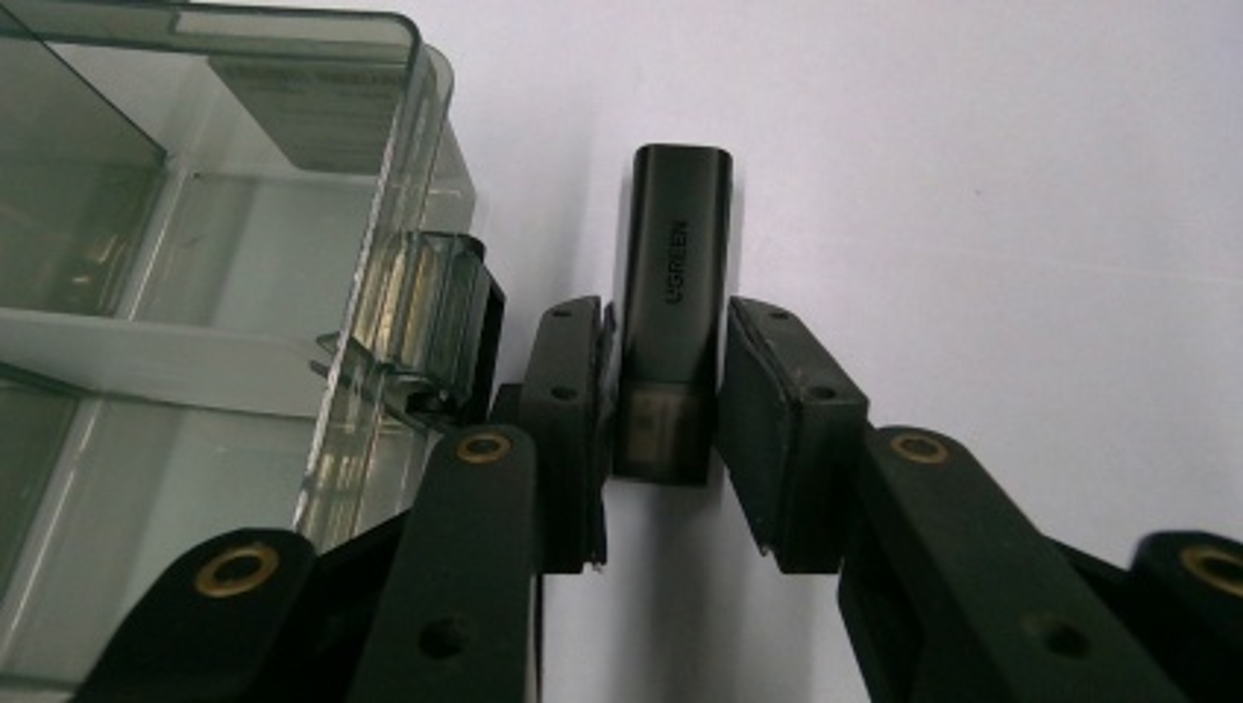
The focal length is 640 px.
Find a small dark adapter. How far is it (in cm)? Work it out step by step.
Pixel: (672, 309)
Edge pixels: (659, 481), (682, 148)
Apparent size = √((682 - 659)² + (481 - 148)²) = 334 px
Actual size ≈ 5.5 cm
Distance = focal length · actual size / apparent size = 640 · 5.5 / 334 = 10.5 cm
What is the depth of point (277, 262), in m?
0.121
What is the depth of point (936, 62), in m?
0.134
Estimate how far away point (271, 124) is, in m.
0.111
